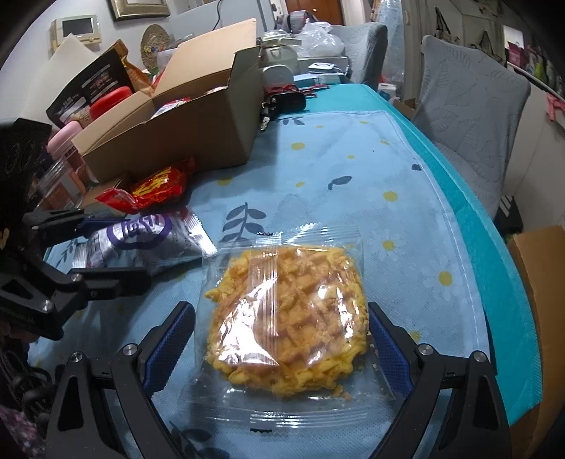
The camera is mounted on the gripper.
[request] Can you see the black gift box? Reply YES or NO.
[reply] NO
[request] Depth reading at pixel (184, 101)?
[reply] Approx. 321 millimeters
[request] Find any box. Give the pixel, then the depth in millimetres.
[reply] (169, 141), 191 millimeters
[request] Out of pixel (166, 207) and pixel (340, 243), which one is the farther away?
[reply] Pixel (166, 207)
